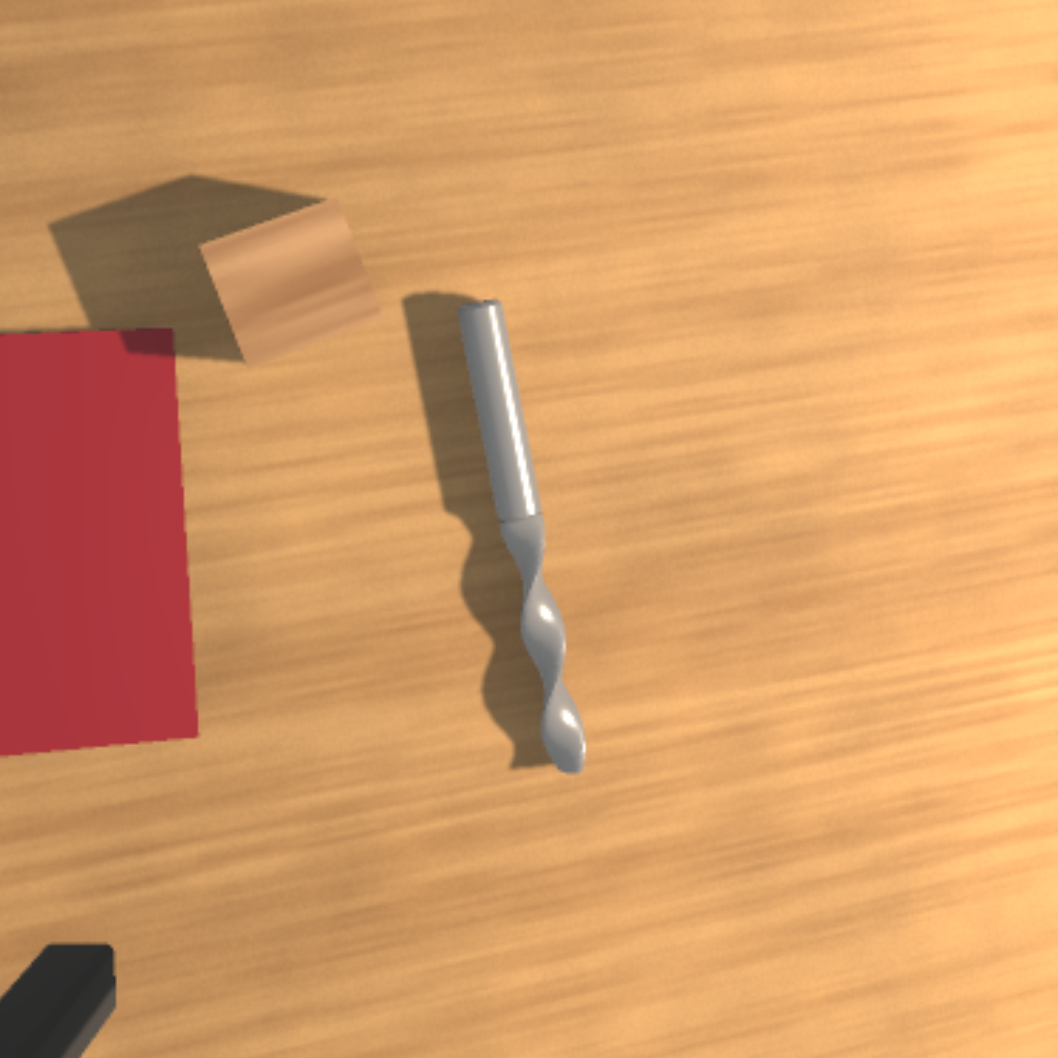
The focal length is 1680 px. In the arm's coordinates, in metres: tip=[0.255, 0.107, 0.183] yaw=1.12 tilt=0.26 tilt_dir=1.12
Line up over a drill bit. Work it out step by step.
Drill bit: pixel (521, 519)
Spot straight below the gripper: (410, 596)
Offset right in the image ≈ 0.022 m
Offset up in the image ≈ 0.017 m
Image right, in the arm's axes = (cos(yaw), sin(yaw)) = (cos(1.12), sin(1.12)) = (0.436, 0.900)
Image up, in the arm's axes = (-sin(yaw), cos(yaw)) = (-0.900, 0.436)
Move = offset right × image right + offset up × image up = 0.022 × (0.436, 0.900) + 0.017 × (-0.900, 0.436) = (-0.006, 0.027) m
New position = tip + move = (0.255, 0.107) + (-0.006, 0.027) = (0.249, 0.134) m
Distance to move = √((-0.006)² + 0.027²) = 0.028 m
Lined up already (within 0.02 m)? 0.028 ≥ 0.02, so no
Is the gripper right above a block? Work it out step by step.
Block: pixel (289, 281)
Spot straight below the gripper: (410, 596)
Offset right in the image ≈ -0.024 m
Offset up in the image ≈ 0.066 m
Image right, in the arm's axes = (cos(yaw), sin(yaw)) = (cos(1.12), sin(1.12)) = (0.436, 0.900)
Image up, in the arm's axes = (-sin(yaw), cos(yaw)) = (-0.900, 0.436)
Move = offset right × image right + offset up × image up = -0.024 × (0.436, 0.900) + 0.066 × (-0.900, 0.436) = (-0.070, 0.007) m
New position = tip + move = (0.255, 0.107) + (-0.070, 0.007) = (0.185, 0.114) m
Distance to move = √((-0.070)² + 0.007²) = 0.070 m
Lined up (within 0.02 m)? 0.070 ≥ 0.02, so no
